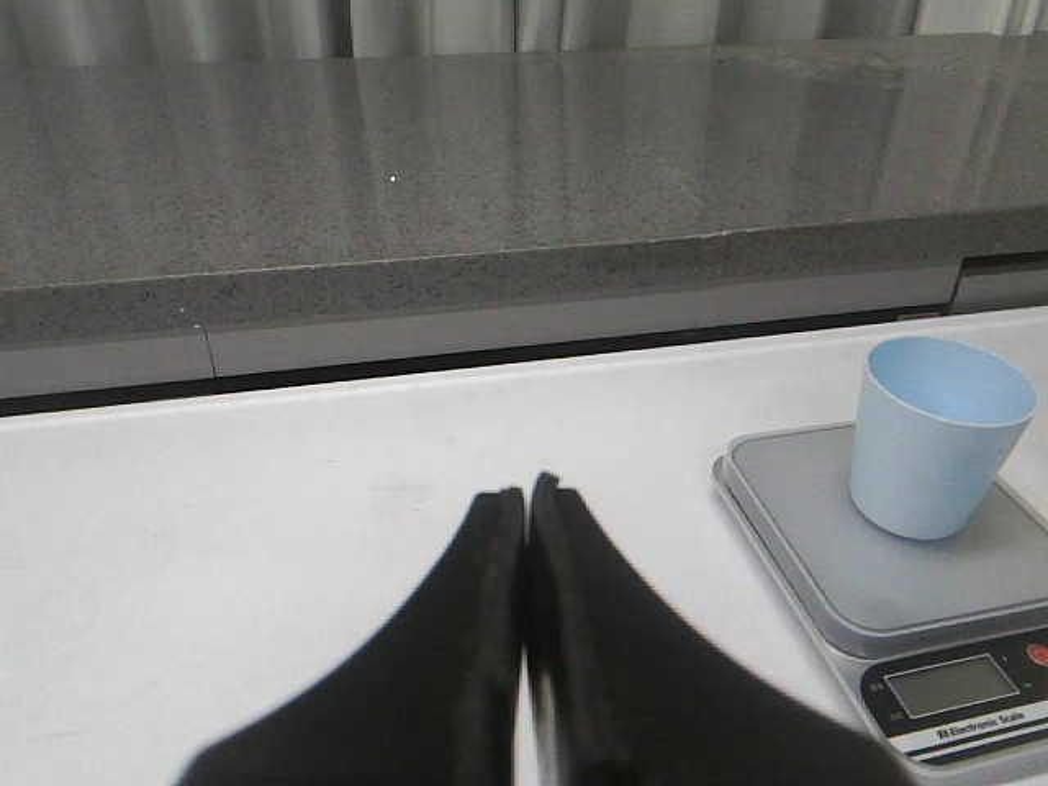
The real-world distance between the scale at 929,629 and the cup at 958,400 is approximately 11.1 centimeters.
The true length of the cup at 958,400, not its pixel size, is 9.8 centimeters.
